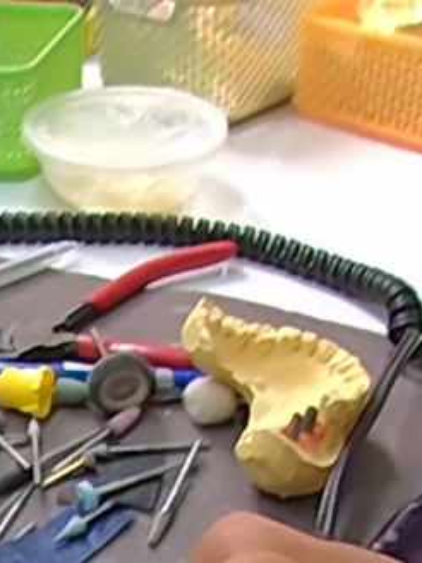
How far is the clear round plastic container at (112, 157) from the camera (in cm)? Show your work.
Endpoints: (21, 134), (226, 139)
Real span ≈ 11.0 cm
Span in pixels = sqrt((226 - 21)^2 + (139 - 134)^2) = 205 px
Focal length ≈ 980 px
Distance from the camera = focal length * real span / span in pixels = 980 * 11.0 / 205 = 52.6 cm
